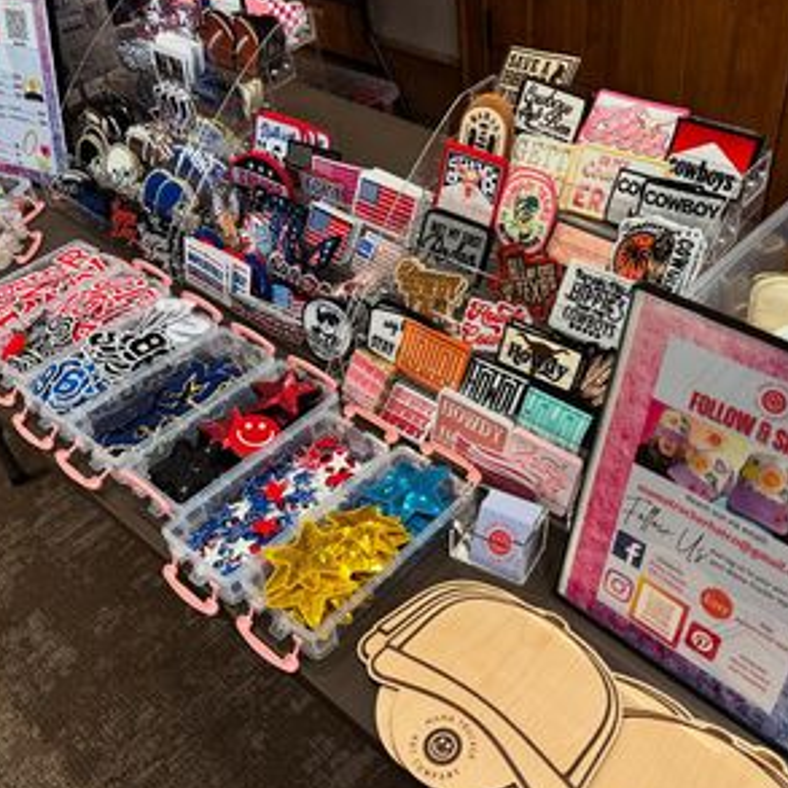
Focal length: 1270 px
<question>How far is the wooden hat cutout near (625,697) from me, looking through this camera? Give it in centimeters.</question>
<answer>80.9</answer>
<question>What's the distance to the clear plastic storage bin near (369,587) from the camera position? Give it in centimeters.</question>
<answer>87.9</answer>
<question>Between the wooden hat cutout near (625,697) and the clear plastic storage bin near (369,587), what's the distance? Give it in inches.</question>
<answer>7.5</answer>
